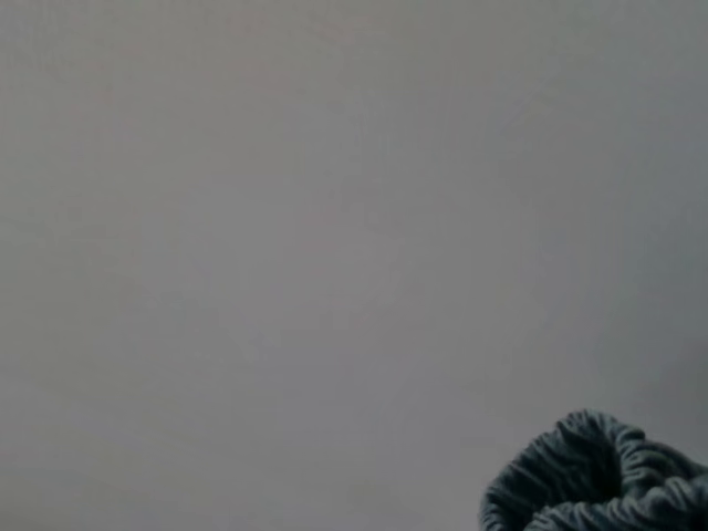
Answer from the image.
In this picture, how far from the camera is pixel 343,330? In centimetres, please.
Roughly 38.3 cm
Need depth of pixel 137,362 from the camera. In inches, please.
Roughly 19.4 in
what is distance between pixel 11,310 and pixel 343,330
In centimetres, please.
Roughly 25.9 cm
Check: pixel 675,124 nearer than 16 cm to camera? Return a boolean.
False
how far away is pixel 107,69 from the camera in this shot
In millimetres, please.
Roughly 279 mm
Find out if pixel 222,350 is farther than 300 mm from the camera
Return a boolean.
True
